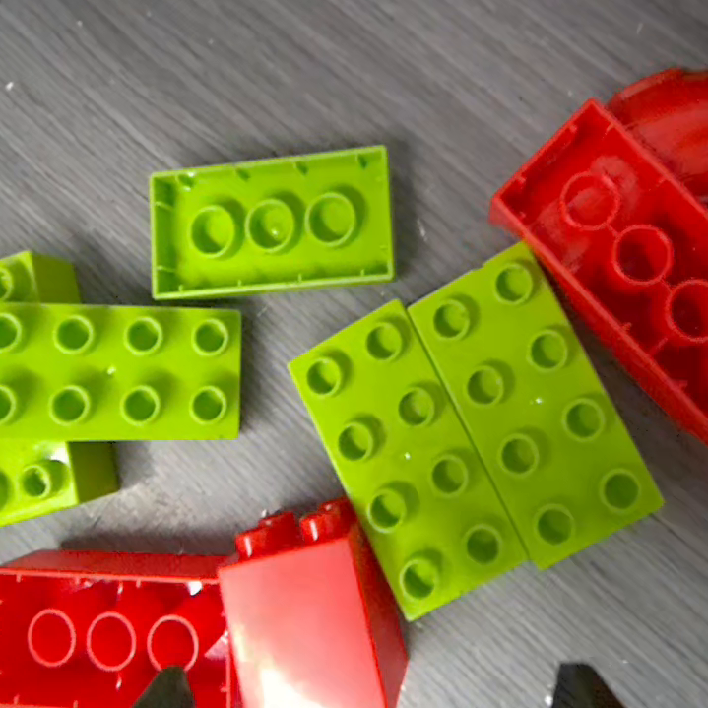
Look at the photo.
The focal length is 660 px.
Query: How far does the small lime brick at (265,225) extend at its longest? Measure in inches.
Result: 2.5 in
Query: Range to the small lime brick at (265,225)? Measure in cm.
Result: 17.6 cm
